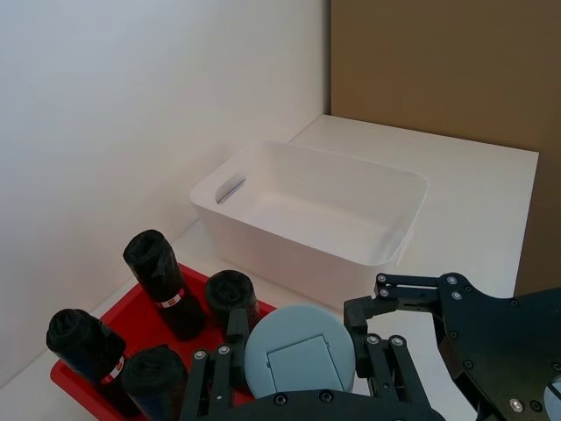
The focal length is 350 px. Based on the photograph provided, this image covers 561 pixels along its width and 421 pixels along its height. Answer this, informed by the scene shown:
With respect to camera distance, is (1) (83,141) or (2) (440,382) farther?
(1) (83,141)

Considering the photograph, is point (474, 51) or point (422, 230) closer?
point (422, 230)

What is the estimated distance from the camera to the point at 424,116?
2.606 feet

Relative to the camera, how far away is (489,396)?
16.4cm

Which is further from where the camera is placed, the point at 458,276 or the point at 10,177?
the point at 10,177

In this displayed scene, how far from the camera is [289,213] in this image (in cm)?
61.7

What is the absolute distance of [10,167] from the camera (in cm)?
35.8

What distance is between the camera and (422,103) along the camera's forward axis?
782 mm

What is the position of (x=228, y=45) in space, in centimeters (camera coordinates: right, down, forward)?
(-9.0, -26.9, 57.6)

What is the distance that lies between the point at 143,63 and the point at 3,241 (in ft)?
0.884

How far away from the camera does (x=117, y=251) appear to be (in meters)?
0.500

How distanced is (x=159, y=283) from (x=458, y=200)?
0.521 meters

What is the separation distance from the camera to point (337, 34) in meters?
0.806

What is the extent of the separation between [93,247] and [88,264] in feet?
0.079

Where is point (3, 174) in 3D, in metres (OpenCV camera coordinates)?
(-0.289, -0.033, 0.355)

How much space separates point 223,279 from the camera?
0.306 meters

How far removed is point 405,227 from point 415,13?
460mm
